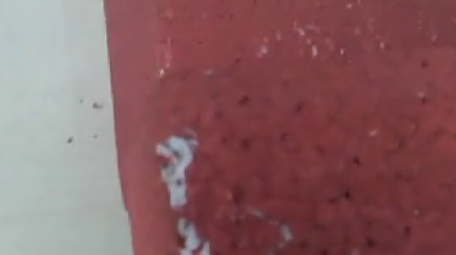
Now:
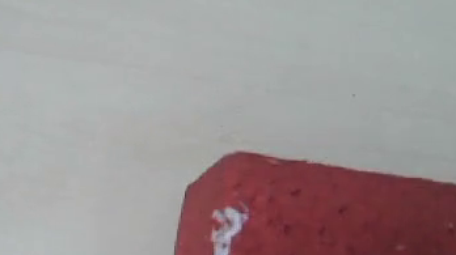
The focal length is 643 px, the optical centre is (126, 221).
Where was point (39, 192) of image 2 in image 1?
out of view
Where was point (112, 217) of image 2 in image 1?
out of view
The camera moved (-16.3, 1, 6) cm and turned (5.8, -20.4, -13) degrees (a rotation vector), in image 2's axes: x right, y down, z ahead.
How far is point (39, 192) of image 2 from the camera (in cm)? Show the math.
Match in image 1: out of view, so can't triangulate
Estimated depth: about 17.6 cm
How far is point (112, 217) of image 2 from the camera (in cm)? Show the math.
Match in image 1: out of view, so can't triangulate
Estimated depth: about 17.6 cm
